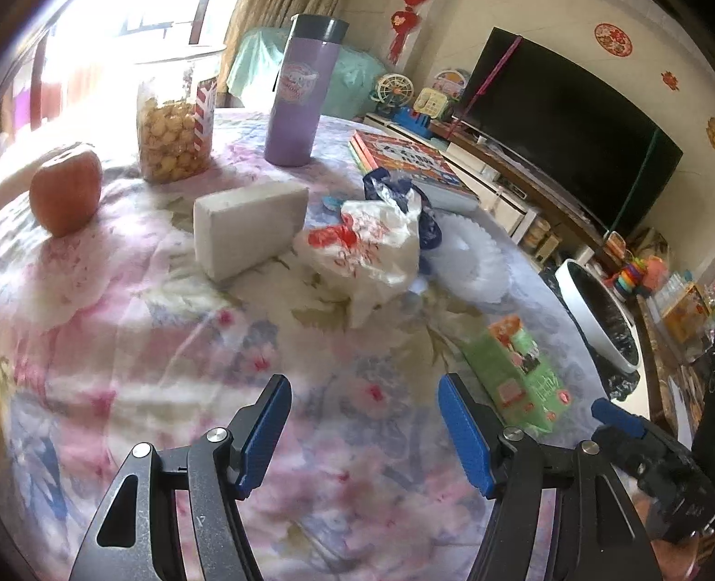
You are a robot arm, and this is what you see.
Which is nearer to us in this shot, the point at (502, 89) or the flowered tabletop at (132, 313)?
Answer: That's the flowered tabletop at (132, 313).
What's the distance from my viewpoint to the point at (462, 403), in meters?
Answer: Close to 0.09m.
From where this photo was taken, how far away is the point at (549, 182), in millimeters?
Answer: Close to 1172mm.
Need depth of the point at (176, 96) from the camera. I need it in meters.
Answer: Close to 0.18m.
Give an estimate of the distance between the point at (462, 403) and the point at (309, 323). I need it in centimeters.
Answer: Looks like 13cm.
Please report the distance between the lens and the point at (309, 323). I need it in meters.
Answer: Its depth is about 0.19m.
